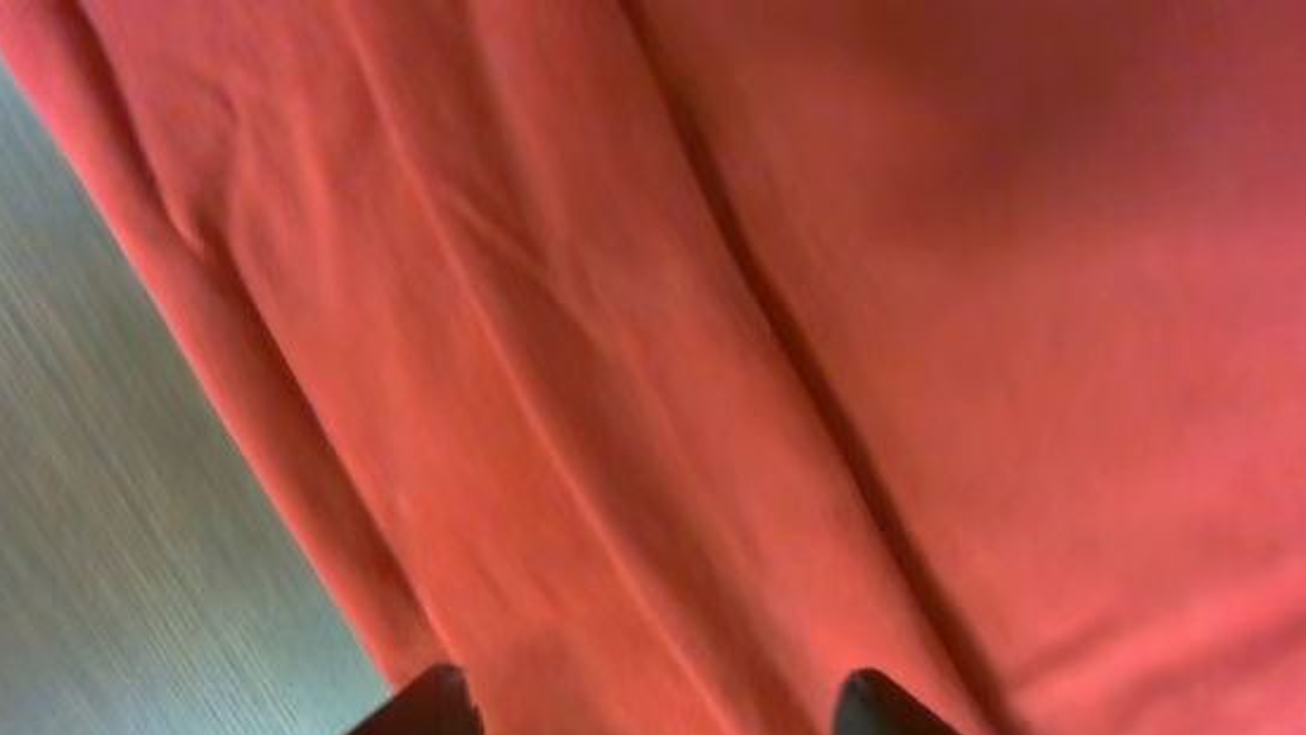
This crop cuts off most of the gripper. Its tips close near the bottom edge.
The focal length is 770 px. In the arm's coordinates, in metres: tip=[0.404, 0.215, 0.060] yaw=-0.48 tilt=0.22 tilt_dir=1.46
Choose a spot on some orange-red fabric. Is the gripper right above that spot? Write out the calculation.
Orange-red fabric: at (788, 342)
Going straight down, the gripper lands at: (679, 516)
Error right in the picture ≈ 0.021 m
Error up in the picture ≈ 0.037 m
Picture right, in the arm's axes = (cos(yaw), sin(yaw)) = (cos(-0.48), sin(-0.48)) = (0.887, -0.462)
Picture up, in the arm's axes = (-sin(yaw), cos(yaw)) = (0.462, 0.887)
Move = error right × picture right + error up × picture up = 0.021 × (0.887, -0.462) + 0.037 × (0.462, 0.887) = (0.036, 0.023) m
New position = tip + move = (0.404, 0.215) + (0.036, 0.023) = (0.440, 0.238) m
Distance to move = √(0.036² + 0.023²) = 0.043 m
Lined up (within 0.02 m)? 0.043 ≥ 0.02, so no
